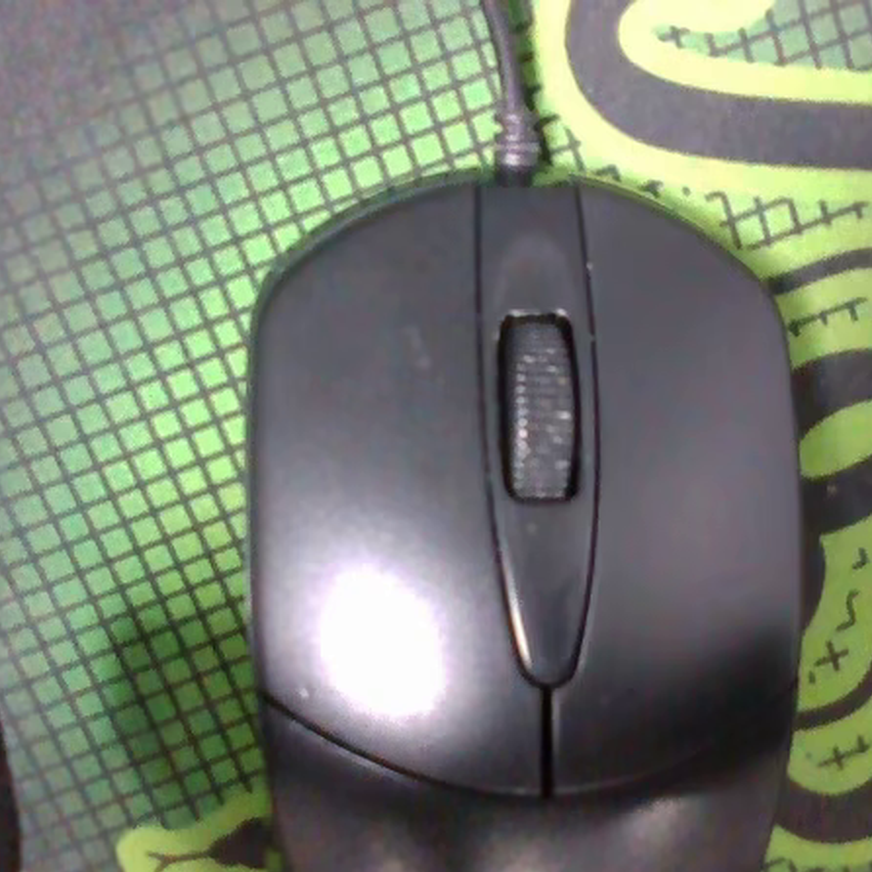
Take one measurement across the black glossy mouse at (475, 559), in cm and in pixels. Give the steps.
Actual size ≈ 5.2 cm
Endpoints: (253, 559), (800, 559)
Size in the image = 800 − 253 = 547 px
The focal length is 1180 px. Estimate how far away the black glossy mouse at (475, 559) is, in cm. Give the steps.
Depth = focal length × actual size / size in the image = 1180 × 5.2 / 547 = 11.2 cm
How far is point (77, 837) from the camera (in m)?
0.145
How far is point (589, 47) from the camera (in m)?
0.128
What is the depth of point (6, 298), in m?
0.129
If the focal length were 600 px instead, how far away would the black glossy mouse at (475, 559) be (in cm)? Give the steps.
Depth = focal length × actual size / size in the image = 600 × 5.2 / 547 = 5.7 cm
